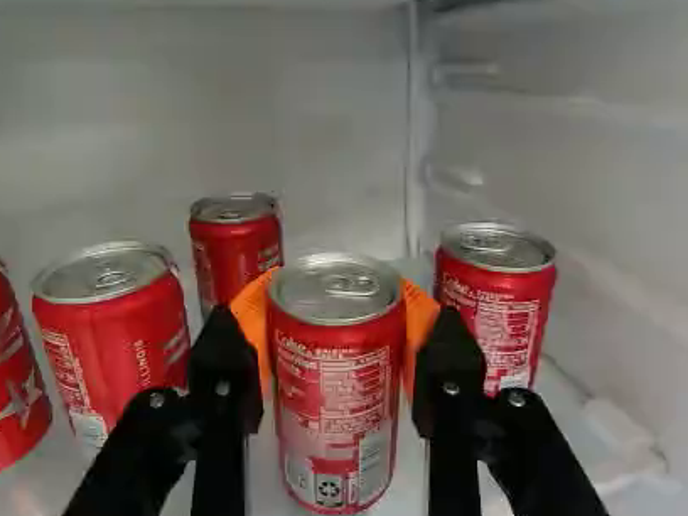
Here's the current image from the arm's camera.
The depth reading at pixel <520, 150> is 267mm.
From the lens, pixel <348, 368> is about 140mm away.
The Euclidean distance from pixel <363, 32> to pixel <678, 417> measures 335mm.
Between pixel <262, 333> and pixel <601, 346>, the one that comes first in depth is pixel <262, 333>.
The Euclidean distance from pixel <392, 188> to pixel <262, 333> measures 276mm.
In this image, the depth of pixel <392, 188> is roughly 398mm.
